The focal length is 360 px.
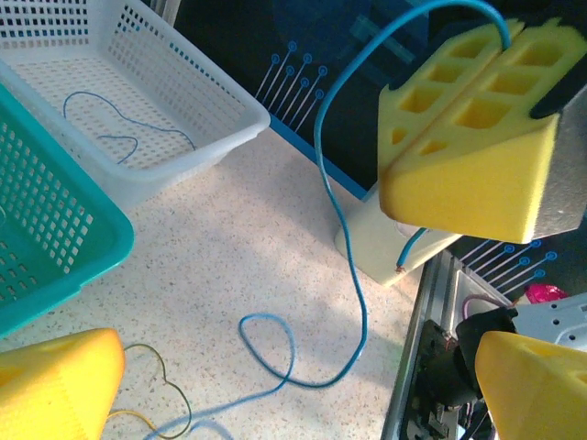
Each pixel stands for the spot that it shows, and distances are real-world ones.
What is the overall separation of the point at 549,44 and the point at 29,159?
364 millimetres

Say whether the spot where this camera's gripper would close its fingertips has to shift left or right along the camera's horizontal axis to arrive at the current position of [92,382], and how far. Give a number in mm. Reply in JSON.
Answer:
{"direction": "left", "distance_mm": 48}

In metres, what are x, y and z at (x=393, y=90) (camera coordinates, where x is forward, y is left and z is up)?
(0.110, -0.031, 0.040)

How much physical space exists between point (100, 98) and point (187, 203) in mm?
207

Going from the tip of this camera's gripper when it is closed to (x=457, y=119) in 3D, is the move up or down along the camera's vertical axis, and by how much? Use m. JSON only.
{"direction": "up", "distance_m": 0.060}

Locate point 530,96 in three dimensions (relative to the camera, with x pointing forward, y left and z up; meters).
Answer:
(0.083, -0.056, 0.029)

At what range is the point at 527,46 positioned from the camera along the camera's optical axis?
94 millimetres

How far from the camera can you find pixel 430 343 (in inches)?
20.45

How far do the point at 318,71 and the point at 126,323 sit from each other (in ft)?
1.768

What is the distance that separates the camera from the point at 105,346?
8.7 cm

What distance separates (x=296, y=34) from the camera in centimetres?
64.9

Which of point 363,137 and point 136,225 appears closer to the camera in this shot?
point 136,225

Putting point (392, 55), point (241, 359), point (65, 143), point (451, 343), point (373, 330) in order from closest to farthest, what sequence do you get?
point (65, 143), point (241, 359), point (373, 330), point (451, 343), point (392, 55)

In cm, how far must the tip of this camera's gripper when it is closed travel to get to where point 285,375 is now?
32.5

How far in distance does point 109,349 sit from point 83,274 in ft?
0.612

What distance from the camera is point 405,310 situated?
55.2cm

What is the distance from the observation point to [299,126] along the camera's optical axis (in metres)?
0.736

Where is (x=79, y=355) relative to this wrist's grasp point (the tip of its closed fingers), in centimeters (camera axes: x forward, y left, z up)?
(-1.6, 4.8, 0.5)

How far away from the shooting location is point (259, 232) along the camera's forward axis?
1.651ft

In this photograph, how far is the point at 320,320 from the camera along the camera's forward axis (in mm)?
459

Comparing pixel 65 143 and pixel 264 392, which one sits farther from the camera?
pixel 264 392

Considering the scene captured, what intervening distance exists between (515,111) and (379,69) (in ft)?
1.947

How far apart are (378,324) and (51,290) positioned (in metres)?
0.404

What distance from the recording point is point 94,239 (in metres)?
0.297

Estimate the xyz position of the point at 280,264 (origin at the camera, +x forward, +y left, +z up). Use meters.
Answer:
(0.486, 0.018, -0.061)

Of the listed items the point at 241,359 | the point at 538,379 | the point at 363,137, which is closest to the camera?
the point at 538,379
